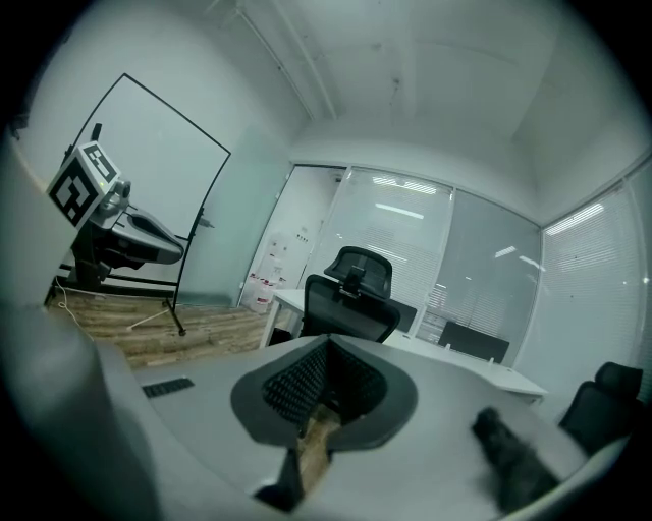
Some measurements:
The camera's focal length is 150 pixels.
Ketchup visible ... 0
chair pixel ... x=351, y=298
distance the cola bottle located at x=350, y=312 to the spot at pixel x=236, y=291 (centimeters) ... not in this picture
